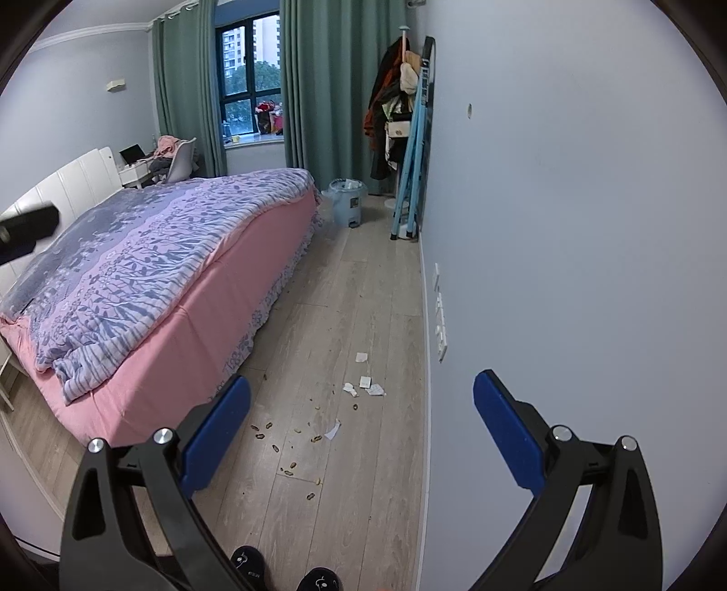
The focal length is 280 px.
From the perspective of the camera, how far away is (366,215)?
210.6 cm

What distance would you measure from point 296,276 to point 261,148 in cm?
163.9

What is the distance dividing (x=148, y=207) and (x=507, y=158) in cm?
200.5

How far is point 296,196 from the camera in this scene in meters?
1.389

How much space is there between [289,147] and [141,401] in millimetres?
2267

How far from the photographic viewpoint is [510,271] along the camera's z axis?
0.390m

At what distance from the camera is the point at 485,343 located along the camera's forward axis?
470 millimetres

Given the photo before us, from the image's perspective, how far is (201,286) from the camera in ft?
2.517

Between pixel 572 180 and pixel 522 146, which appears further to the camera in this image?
pixel 522 146

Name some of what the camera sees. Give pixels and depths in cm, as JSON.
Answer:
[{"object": "bin", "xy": [347, 202], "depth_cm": 183.7}, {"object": "wall", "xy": [567, 227], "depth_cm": 22.5}, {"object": "single torn scrap", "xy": [334, 430], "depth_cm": 87.7}, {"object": "bed", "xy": [181, 272], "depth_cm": 73.4}, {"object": "floor", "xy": [363, 291], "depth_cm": 142.4}]

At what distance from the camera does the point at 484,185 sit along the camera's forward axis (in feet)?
1.690

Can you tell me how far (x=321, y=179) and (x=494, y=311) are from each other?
2.259 metres

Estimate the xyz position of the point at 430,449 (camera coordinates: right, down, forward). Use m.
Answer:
(0.221, 0.474, 0.749)

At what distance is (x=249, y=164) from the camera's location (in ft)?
7.806

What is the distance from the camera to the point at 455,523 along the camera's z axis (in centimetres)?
39.5

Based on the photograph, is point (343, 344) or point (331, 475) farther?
point (343, 344)

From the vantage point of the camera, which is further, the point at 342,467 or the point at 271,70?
the point at 271,70

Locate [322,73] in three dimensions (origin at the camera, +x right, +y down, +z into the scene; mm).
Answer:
(-296, -1811, 1665)
